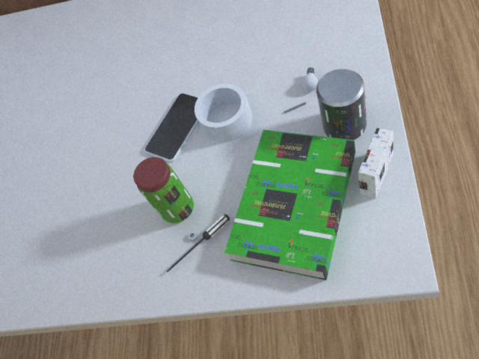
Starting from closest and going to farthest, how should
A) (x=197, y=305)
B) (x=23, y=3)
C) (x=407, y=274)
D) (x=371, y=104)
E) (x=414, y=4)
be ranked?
(x=407, y=274) → (x=197, y=305) → (x=371, y=104) → (x=23, y=3) → (x=414, y=4)

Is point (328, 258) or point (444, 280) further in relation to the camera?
point (444, 280)

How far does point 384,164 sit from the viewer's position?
0.84 meters

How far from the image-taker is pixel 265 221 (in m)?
0.85

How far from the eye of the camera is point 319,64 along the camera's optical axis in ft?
3.33

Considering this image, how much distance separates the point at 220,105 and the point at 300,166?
229 millimetres

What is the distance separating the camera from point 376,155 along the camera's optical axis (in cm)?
81.4

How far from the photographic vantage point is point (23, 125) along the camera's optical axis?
1122 mm

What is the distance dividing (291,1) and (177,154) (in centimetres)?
40.6

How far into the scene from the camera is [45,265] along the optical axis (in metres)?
0.94

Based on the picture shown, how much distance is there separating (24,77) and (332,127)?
27.85 inches

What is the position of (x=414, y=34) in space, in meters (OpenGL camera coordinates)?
(0.659, 0.546, -2.055)

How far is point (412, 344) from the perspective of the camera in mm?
1533

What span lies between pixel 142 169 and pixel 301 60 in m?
0.39

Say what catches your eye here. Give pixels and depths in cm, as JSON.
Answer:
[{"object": "jar", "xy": [163, 189], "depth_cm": 82.9}]

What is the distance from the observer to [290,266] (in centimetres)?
81.2

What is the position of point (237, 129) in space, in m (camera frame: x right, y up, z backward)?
(-0.003, 0.088, -0.959)
